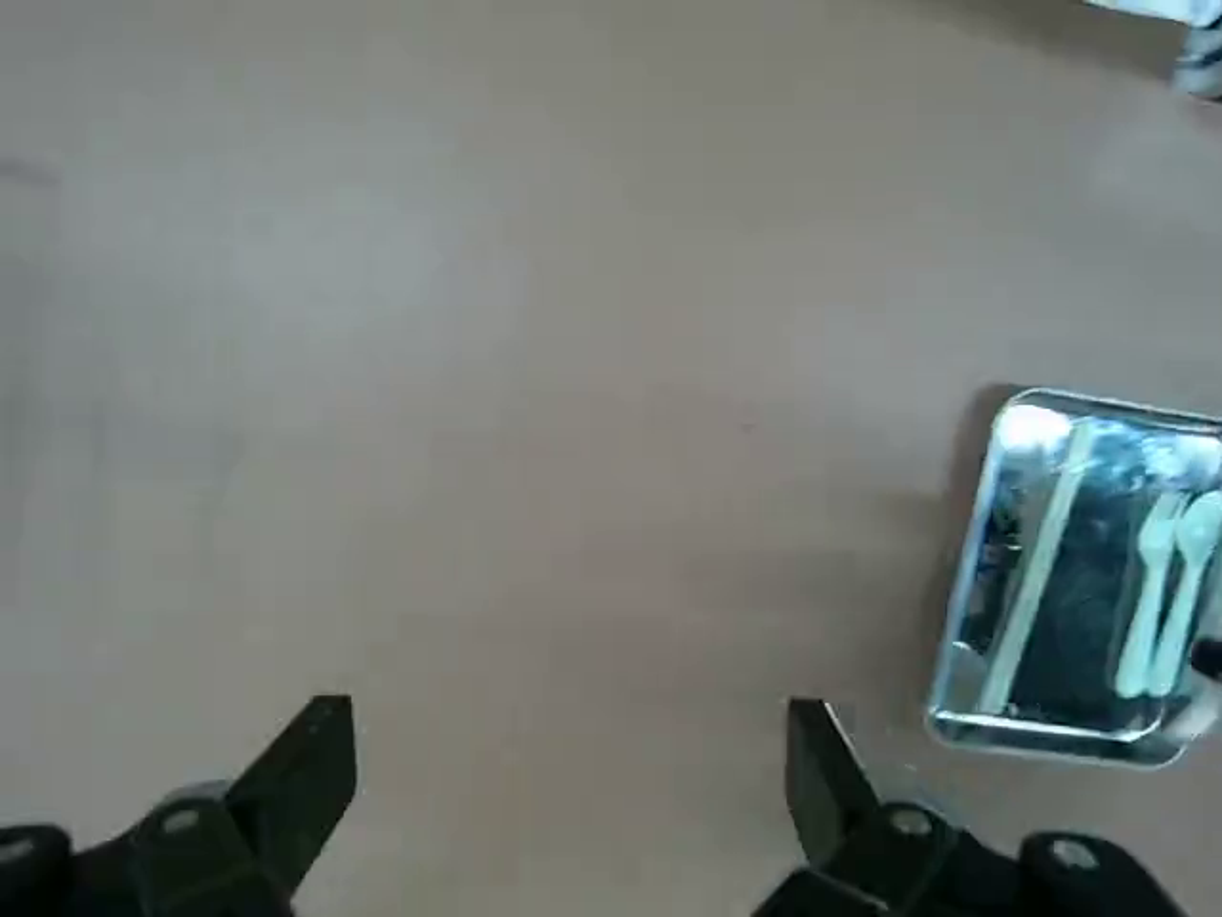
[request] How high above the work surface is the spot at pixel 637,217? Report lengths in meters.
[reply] 0.000 m
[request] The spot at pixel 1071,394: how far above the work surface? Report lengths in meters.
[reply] 0.015 m
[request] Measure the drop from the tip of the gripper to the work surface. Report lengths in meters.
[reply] 0.363 m
